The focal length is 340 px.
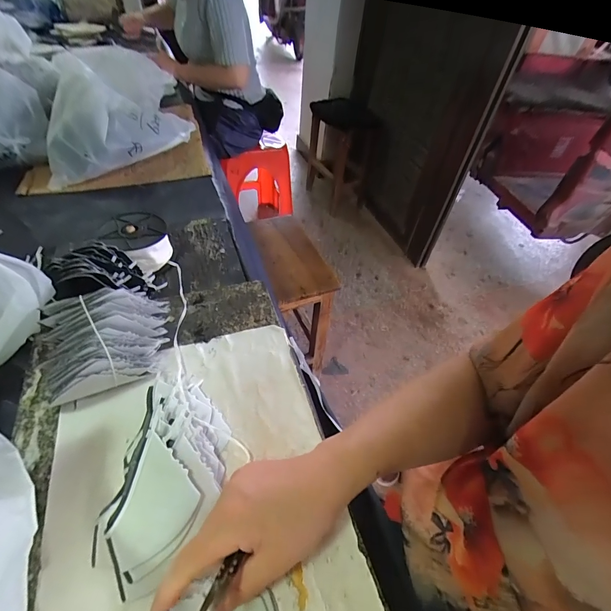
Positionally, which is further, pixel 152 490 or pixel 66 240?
pixel 66 240

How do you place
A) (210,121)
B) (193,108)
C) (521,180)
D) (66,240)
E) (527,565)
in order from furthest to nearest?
1. (521,180)
2. (210,121)
3. (193,108)
4. (66,240)
5. (527,565)

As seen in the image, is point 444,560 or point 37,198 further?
point 37,198

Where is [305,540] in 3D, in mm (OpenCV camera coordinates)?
(0, 168, 243)

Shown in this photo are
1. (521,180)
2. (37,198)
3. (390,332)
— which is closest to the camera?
(37,198)

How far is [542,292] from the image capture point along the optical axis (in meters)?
1.750

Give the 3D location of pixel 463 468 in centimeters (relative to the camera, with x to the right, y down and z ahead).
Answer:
(17.6, 18.2, 37.8)

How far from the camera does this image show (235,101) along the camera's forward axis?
123.3cm

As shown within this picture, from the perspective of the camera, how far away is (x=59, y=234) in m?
0.591

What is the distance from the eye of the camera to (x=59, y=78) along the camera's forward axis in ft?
2.457

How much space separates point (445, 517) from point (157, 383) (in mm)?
343

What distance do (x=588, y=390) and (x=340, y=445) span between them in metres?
0.182

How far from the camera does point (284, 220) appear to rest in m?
1.035

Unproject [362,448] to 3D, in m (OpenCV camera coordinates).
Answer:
(0.048, 0.120, 0.285)

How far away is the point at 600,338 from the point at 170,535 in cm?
35.1

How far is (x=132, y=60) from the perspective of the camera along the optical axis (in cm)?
86.9

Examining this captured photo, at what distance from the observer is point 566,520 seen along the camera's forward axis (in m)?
0.223

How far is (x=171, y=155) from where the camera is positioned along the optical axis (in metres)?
0.796

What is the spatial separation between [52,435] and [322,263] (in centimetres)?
70.2

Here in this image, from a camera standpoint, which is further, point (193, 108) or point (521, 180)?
point (521, 180)

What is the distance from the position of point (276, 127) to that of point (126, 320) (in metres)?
1.332

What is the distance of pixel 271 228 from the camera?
1.008 meters

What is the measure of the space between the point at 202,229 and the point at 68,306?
0.923ft
